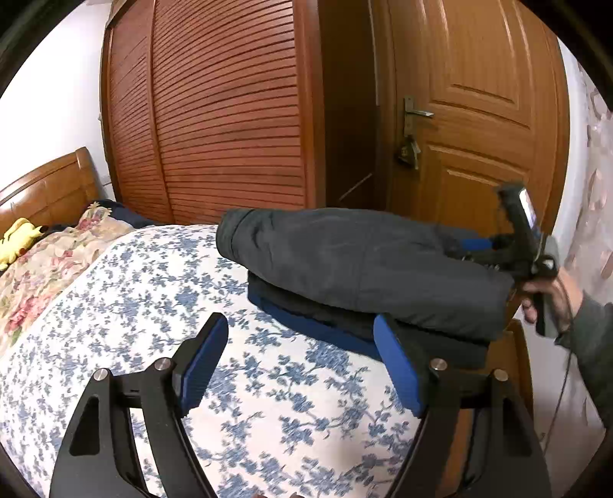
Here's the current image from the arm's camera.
<question>Is the spot at pixel [208, 161] more remote from the camera than the spot at pixel [125, 163]? Write 1 for yes and 0 for no.</question>
<answer>0</answer>
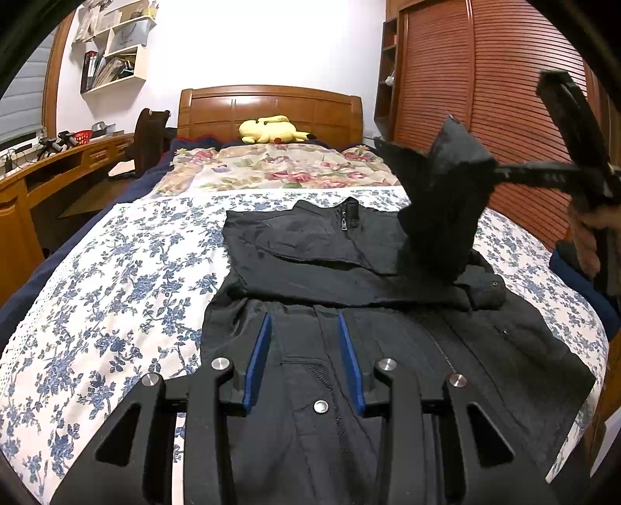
<question>Is the spot at pixel [314, 184] more remote from the camera than the spot at pixel [338, 237]? Write 1 for yes and 0 for no.</question>
<answer>1</answer>
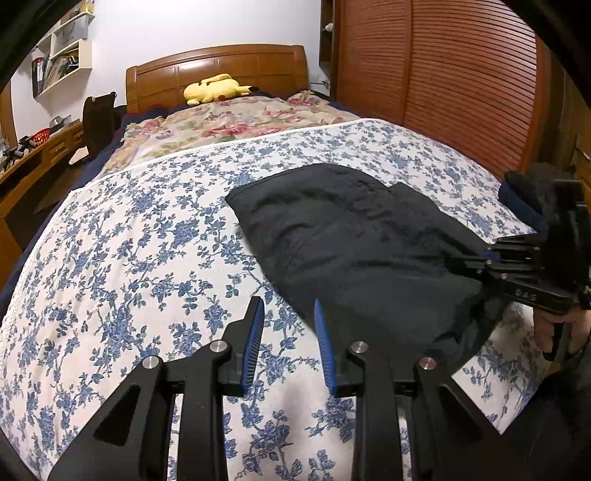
<question>Is the spot at pixel [279, 57] more remote from the camera than the spot at pixel [336, 413]? Write 1 for yes and 0 for no.</question>
<answer>1</answer>
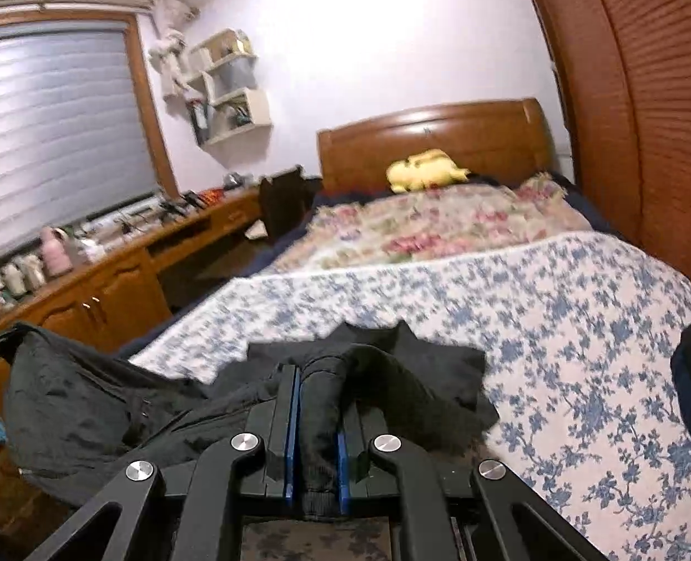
<question>Is the spot at pixel [180, 110] more remote from the camera than the spot at pixel [496, 93]? Write 1 for yes and 0 for no.</question>
<answer>1</answer>
